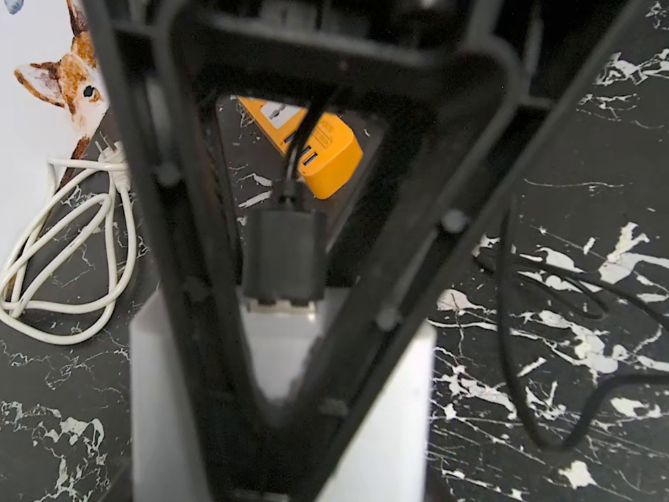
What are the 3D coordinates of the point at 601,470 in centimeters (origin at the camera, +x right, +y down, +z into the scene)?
(12.3, 9.6, 23.7)

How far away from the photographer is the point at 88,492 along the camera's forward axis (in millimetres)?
80

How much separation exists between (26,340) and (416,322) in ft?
1.536

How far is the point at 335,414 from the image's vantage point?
64 millimetres

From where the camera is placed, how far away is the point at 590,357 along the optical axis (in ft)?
0.844

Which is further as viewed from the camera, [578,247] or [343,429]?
[578,247]

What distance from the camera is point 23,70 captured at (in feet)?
1.537

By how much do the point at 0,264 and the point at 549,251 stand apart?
53.1cm

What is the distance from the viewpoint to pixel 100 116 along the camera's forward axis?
0.561m

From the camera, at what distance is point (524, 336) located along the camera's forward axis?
27.1 cm

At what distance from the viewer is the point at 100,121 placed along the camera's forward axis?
22.10 inches

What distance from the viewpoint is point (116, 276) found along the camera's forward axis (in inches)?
15.31

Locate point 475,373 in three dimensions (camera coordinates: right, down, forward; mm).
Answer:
(77, 64, 271)

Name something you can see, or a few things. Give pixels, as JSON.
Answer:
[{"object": "black plug", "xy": [284, 253]}]

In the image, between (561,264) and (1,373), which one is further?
(1,373)

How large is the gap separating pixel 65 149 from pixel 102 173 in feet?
0.316

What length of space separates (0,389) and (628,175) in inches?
20.50

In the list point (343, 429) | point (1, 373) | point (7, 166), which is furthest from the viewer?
point (7, 166)
